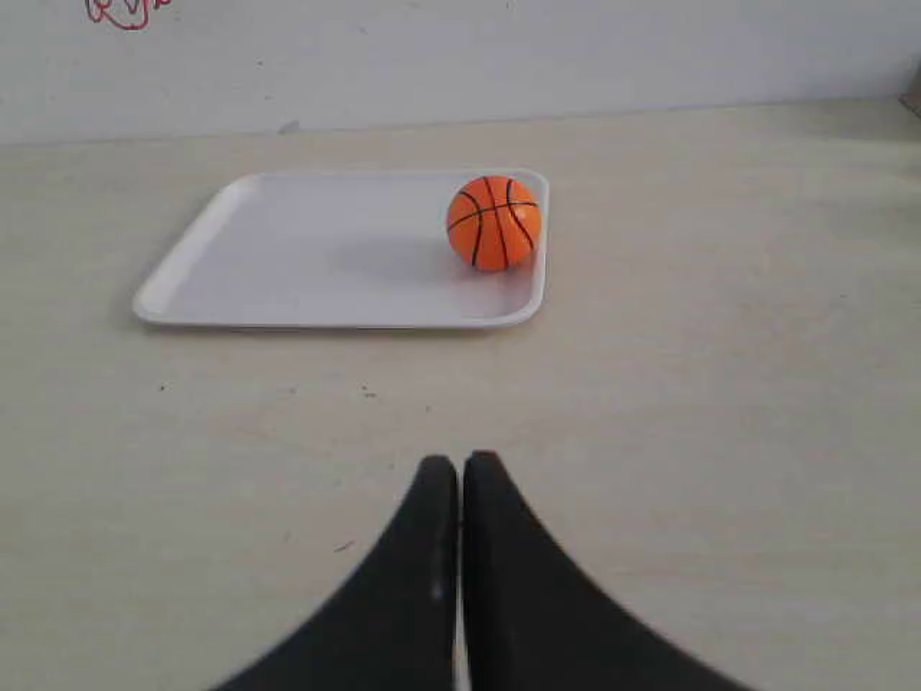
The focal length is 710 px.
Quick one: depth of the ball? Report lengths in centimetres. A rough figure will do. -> Roughly 42 cm
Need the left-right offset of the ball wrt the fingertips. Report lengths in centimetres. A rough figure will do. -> 3 cm right
